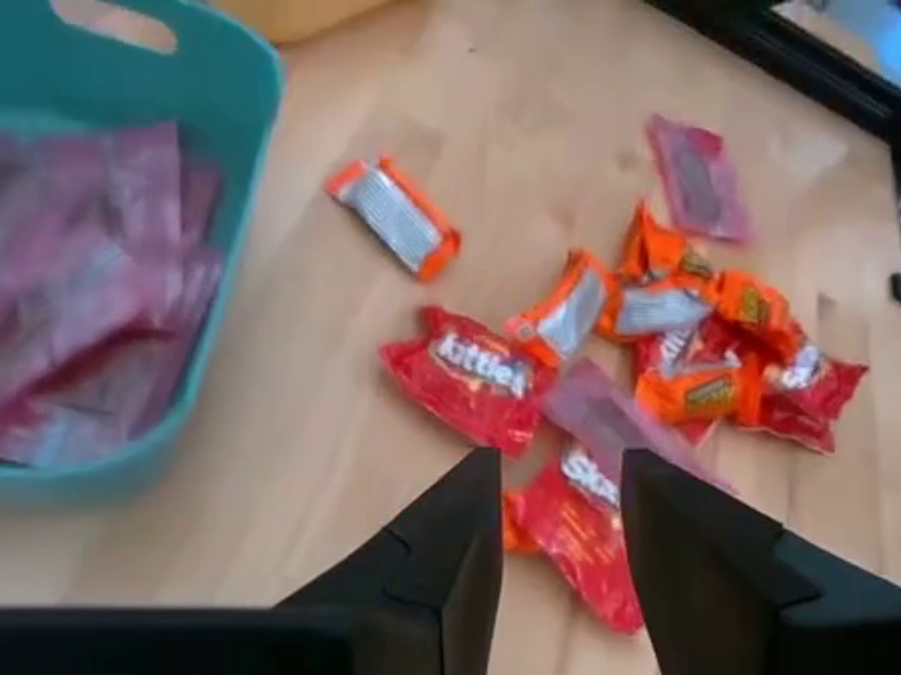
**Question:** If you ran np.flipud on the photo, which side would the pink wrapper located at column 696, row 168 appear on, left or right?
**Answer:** right

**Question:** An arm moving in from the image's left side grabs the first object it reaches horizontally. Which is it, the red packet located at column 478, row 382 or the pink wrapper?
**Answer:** the red packet

